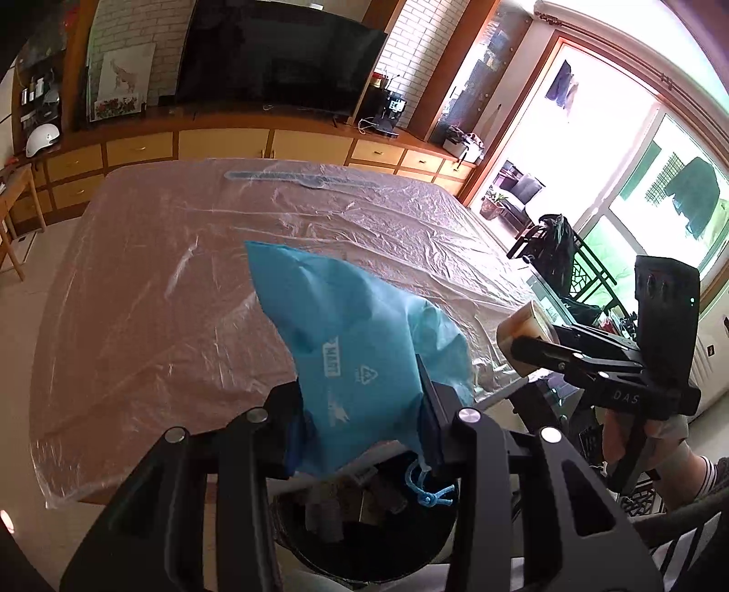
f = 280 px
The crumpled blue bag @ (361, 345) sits 8.2 centimeters from the camera.
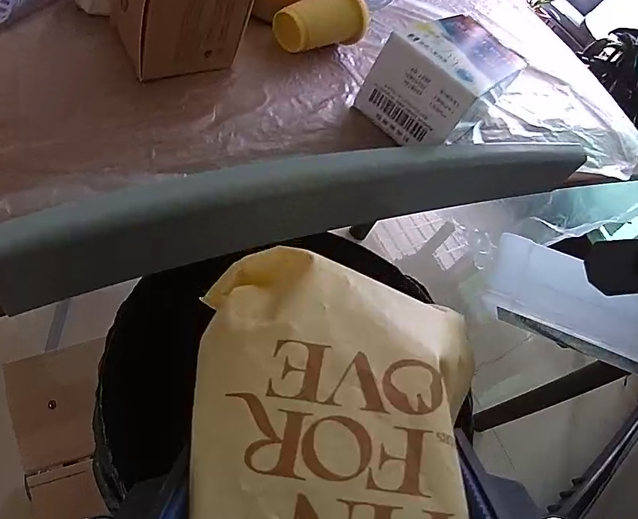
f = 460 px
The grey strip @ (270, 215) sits 15.5 centimeters from the camera.
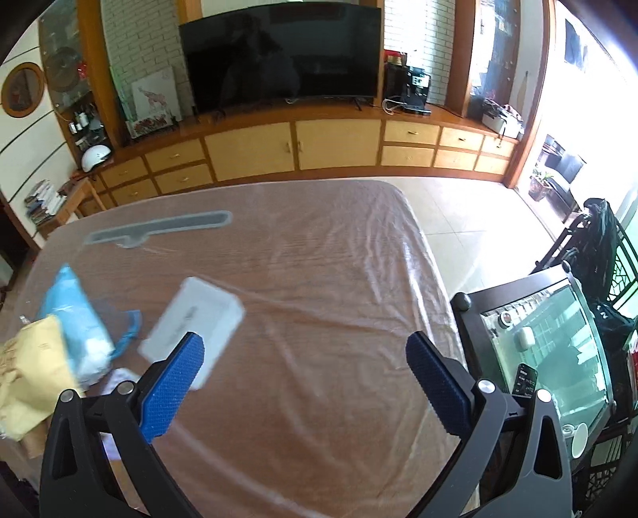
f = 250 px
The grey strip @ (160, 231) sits 26.0 centimeters from the camera.
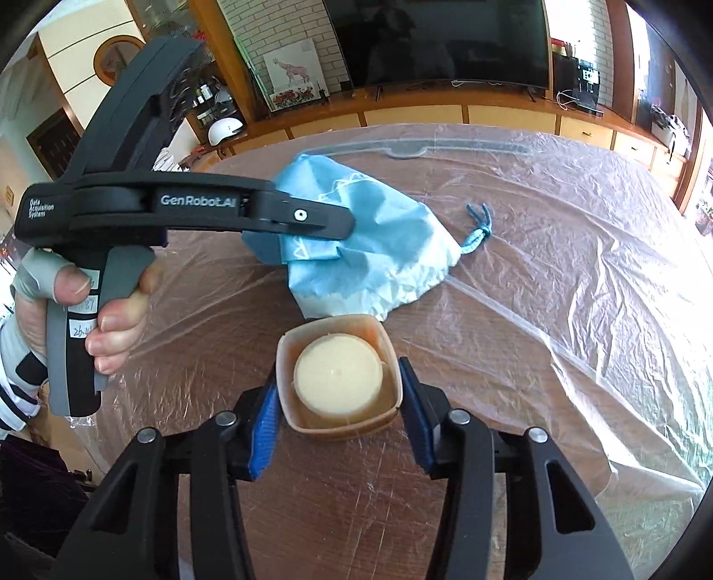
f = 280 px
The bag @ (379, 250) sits 13.1 centimeters from the camera.
